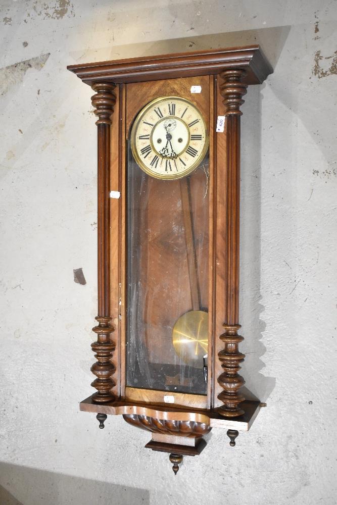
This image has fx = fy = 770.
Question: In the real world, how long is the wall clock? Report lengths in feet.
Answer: 3.4 feet.

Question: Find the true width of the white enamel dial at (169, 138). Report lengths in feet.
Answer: 0.6 feet, roughly.

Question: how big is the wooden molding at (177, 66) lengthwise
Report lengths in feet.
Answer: That's around 1.6 feet.

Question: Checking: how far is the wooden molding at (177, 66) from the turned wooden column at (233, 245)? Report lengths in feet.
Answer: About 1.5 feet.

